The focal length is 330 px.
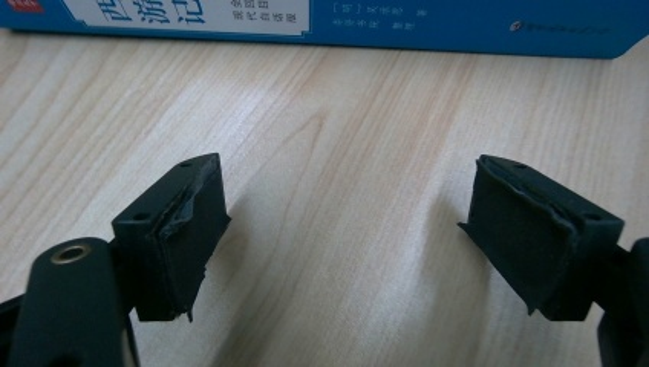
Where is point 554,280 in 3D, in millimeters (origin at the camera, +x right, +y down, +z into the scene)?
(44, 19, 63)

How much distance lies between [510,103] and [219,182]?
105 mm

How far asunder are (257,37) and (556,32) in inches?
4.29

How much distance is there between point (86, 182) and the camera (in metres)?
0.105

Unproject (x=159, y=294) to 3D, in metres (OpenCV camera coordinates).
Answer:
(-0.031, 0.021, 0.063)

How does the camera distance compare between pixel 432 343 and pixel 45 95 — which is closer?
pixel 432 343

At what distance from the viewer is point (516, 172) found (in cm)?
7.6

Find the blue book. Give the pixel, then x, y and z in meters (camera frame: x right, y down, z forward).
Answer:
(459, 26), at (0.049, -0.056, 0.117)

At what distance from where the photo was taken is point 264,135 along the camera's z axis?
4.46 inches

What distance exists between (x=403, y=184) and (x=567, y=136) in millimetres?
61

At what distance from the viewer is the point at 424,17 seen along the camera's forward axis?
115 mm

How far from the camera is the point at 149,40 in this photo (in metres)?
0.128

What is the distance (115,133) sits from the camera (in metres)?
0.112

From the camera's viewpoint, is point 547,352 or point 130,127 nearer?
point 547,352

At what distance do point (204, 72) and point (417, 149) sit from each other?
82 mm

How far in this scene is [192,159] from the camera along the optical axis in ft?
0.277

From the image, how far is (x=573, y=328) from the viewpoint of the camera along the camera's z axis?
0.298ft
